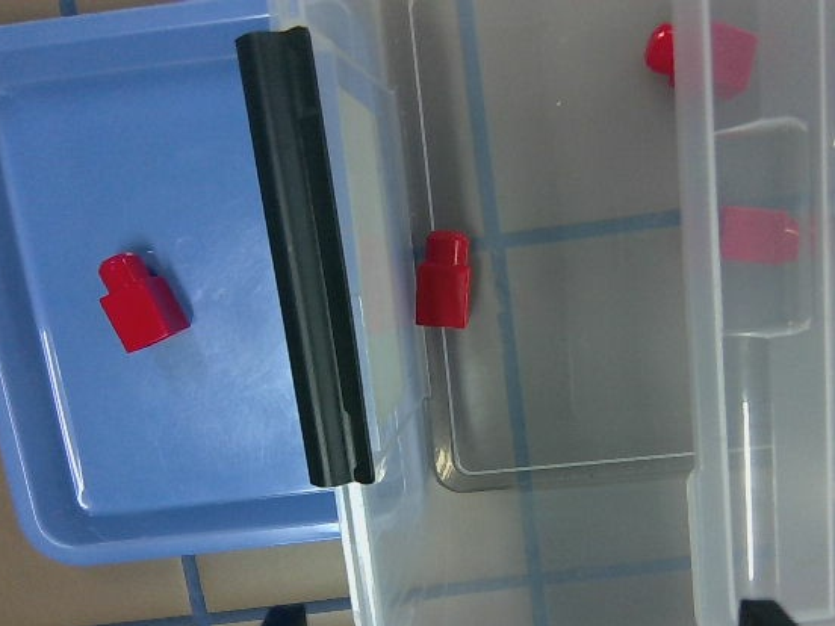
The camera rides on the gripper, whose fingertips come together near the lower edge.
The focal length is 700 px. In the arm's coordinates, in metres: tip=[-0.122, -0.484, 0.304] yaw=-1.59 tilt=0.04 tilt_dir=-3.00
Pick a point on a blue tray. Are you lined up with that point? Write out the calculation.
Blue tray: at (155, 452)
Where the gripper would land: (483, 386)
Error right in the image ~ -0.219 m
Error up in the image ~ -0.042 m
Image right, in the arm's axes = (cos(yaw), sin(yaw)) = (cos(-1.59), sin(-1.59)) = (-0.019, -1.000)
Image up, in the arm's axes = (-sin(yaw), cos(yaw)) = (1.000, -0.019)
Move = error right * image right + error up * image up = -0.219 * (-0.019, -1.000) + (-0.042) * (1.000, -0.019) = (-0.038, 0.220) m
Target = tip + move = (-0.122, -0.484) + (-0.038, 0.220) = (-0.160, -0.264) m
Length of the move = sqrt((-0.038)**2 + 0.220**2) = 0.223 m
Lined up (within 0.02 m)? 0.223 >= 0.02, so no
